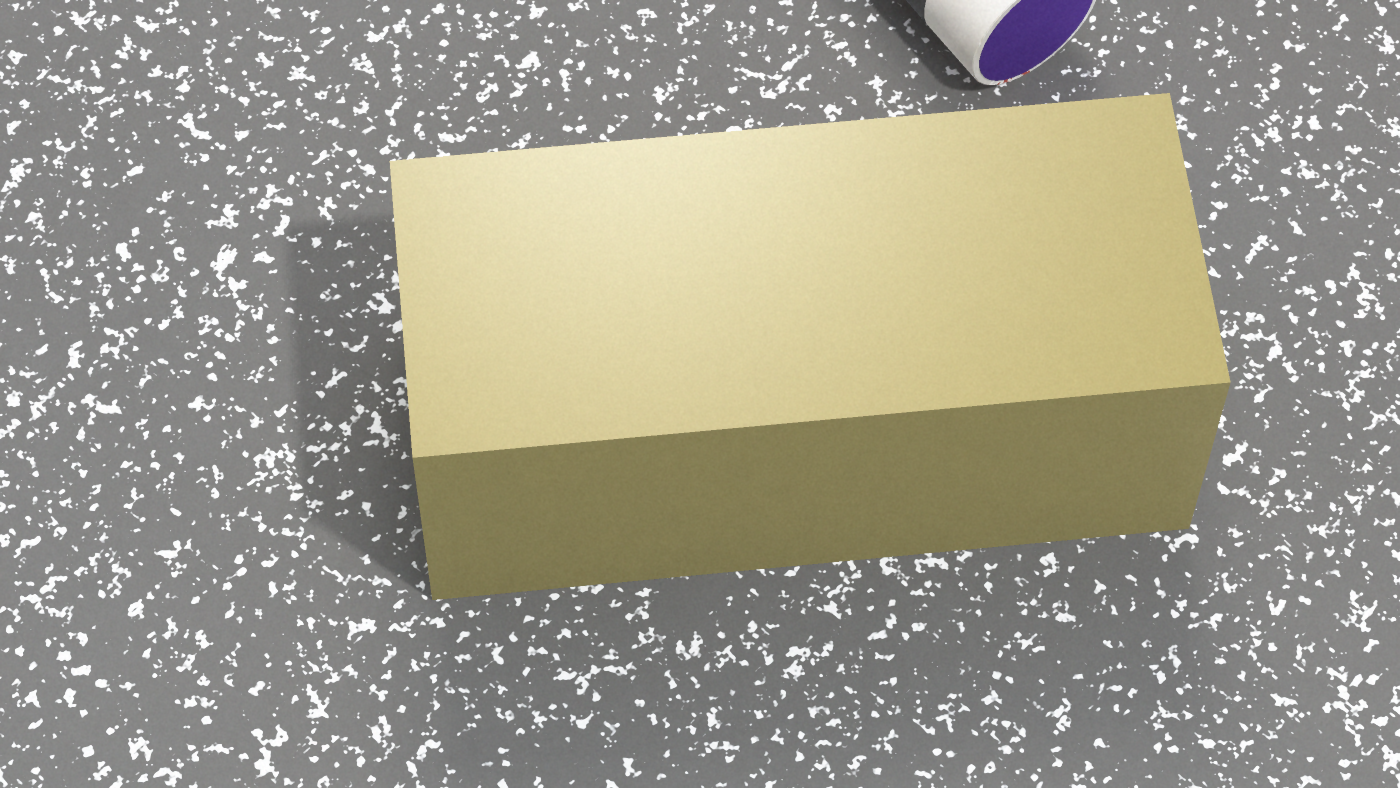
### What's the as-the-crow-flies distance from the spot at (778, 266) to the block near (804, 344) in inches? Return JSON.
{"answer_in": 0.5}

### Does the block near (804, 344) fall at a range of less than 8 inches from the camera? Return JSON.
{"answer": false}

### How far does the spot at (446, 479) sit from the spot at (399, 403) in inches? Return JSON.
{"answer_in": 2.1}

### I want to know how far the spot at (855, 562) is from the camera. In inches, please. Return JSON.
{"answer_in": 20.9}

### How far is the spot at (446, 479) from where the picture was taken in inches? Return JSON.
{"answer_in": 19.5}

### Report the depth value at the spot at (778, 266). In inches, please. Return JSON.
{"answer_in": 19.8}

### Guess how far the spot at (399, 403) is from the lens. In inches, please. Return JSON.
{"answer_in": 21.4}

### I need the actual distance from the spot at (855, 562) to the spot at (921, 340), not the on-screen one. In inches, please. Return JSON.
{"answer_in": 1.9}

